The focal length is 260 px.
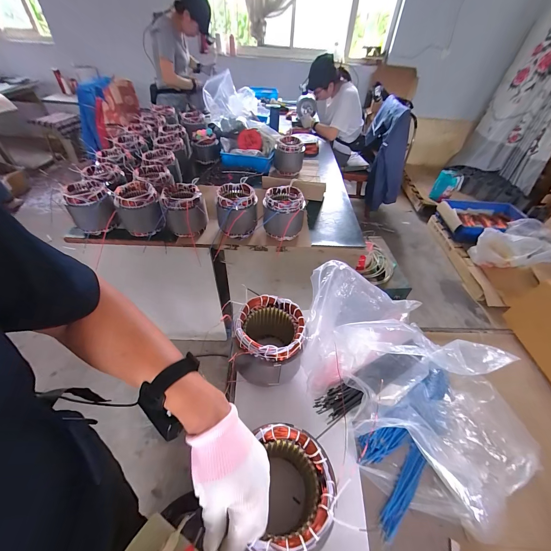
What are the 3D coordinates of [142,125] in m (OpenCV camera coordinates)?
(-0.784, -0.889, 1.537)

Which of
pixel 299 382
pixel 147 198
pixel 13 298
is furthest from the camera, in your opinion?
pixel 147 198

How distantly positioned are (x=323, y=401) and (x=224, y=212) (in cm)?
72.7

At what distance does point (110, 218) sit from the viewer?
3.348ft

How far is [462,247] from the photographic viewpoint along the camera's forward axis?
7.604 ft

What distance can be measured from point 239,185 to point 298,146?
59.3 cm

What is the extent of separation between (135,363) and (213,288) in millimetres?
820

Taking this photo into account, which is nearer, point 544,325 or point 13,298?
point 13,298

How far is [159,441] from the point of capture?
122.3 centimetres

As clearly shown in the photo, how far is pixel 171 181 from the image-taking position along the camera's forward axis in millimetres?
1155

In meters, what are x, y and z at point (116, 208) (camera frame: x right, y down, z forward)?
(-0.602, -0.255, 0.985)

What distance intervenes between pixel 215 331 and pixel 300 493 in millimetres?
1145

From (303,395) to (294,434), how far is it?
0.175m

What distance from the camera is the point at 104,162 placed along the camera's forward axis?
45.81 inches

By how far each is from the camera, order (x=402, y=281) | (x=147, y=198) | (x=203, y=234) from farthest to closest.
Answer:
(x=402, y=281)
(x=203, y=234)
(x=147, y=198)

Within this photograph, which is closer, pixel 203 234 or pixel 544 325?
pixel 544 325

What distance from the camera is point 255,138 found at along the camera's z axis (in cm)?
149.5

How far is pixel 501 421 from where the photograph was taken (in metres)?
0.545

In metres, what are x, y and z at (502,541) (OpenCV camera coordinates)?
(0.383, 0.449, 0.439)

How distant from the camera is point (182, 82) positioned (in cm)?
200.6

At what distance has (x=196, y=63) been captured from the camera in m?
2.185

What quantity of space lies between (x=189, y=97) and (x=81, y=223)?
1.522m

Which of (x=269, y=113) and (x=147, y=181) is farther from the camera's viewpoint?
(x=269, y=113)
